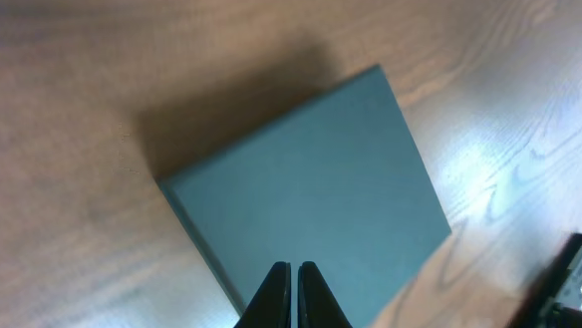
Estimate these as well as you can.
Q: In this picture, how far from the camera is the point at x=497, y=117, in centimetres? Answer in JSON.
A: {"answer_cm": 50.3}
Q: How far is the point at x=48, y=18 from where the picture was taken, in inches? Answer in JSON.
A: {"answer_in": 9.4}
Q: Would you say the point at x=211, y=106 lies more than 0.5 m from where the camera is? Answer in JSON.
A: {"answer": false}
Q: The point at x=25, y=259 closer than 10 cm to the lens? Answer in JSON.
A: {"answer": false}
